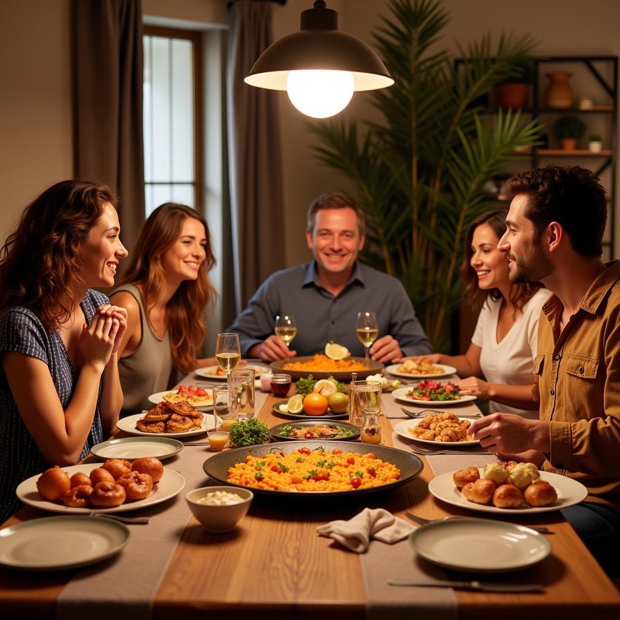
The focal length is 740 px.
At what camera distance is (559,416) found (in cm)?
206

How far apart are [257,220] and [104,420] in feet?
9.27

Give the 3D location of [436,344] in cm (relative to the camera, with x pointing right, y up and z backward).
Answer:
(86, -24, -507)

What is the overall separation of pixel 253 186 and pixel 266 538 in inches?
153

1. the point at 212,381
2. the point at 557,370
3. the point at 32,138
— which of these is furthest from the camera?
the point at 32,138

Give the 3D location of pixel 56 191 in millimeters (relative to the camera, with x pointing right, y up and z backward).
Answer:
(-740, 348, -2170)

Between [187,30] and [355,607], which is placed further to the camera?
[187,30]

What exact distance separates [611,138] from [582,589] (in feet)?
17.6

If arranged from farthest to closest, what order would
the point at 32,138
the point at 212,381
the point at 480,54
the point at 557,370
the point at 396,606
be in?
1. the point at 480,54
2. the point at 32,138
3. the point at 212,381
4. the point at 557,370
5. the point at 396,606

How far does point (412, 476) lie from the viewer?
1556 millimetres

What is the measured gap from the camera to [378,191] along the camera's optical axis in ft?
16.6

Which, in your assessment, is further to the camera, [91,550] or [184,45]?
[184,45]

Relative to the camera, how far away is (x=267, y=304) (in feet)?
12.6

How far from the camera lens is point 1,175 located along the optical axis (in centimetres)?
429

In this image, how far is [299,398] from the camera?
7.77ft

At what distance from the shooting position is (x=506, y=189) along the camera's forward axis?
217cm

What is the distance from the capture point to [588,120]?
19.4 feet

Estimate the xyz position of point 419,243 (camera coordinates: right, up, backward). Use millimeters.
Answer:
(779, 473, -5293)

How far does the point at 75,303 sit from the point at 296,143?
3.50 metres

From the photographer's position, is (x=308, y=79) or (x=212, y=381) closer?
(x=308, y=79)

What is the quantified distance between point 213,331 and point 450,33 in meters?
2.94

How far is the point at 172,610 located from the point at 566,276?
1.44 metres

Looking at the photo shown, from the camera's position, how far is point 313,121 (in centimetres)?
539
